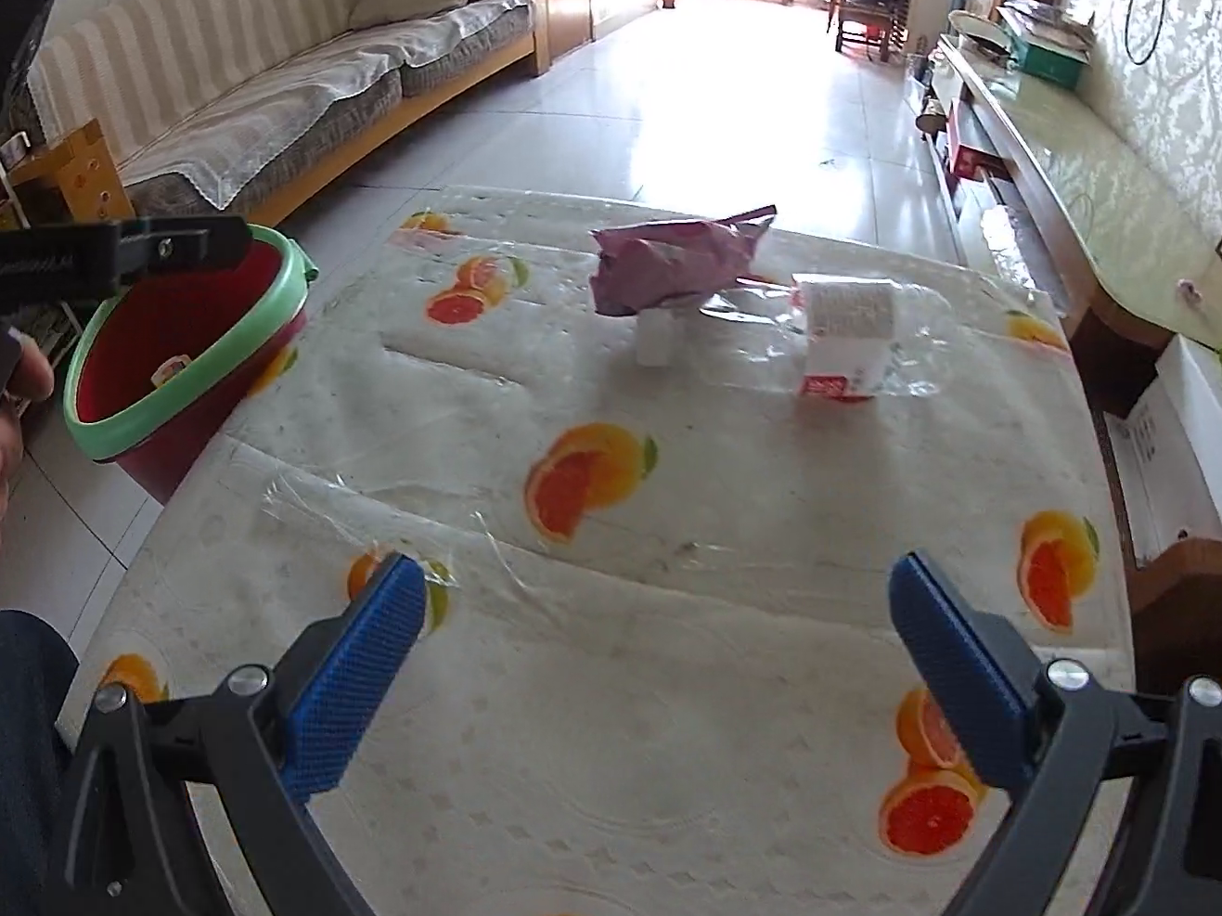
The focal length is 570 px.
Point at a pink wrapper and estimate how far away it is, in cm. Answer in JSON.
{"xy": [660, 264], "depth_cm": 30.4}
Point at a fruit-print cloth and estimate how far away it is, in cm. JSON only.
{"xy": [644, 732], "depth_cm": 19.0}
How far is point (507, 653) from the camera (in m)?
0.209
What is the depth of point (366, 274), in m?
0.382
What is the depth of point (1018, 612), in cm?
21.6
